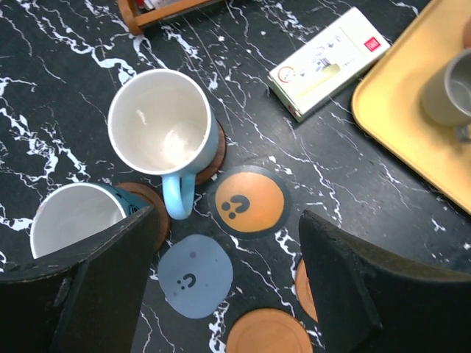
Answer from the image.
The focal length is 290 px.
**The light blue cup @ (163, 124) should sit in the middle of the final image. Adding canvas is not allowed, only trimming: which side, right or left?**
Right

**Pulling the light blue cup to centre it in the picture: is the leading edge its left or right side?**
Right

